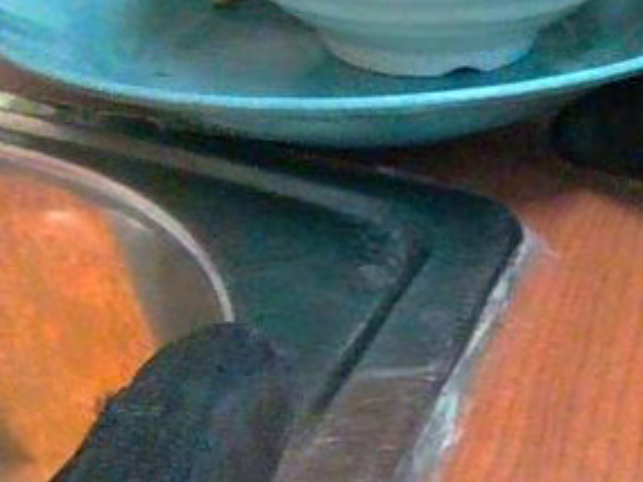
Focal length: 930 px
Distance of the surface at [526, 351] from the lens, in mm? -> It's roughly 196 millimeters from the lens.
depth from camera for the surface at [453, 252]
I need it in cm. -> It's roughly 21.8 centimeters from the lens.
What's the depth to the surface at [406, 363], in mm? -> I'd say 183 millimeters.
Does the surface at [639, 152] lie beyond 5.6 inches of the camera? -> Yes.
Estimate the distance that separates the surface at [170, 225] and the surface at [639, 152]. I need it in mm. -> My estimate is 123 millimeters.
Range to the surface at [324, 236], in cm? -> It's about 22.6 centimeters away.
